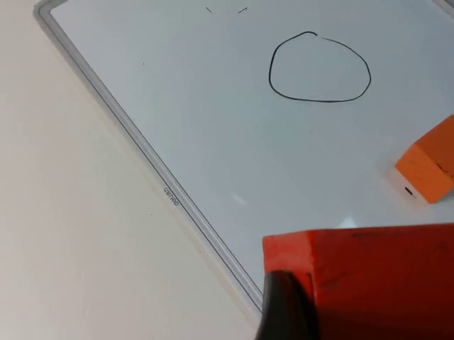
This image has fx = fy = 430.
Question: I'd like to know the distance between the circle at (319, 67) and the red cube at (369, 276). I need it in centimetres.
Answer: 40 centimetres

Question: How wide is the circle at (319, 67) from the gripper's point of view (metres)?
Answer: 0.11 metres

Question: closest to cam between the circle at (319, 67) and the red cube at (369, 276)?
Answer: the red cube

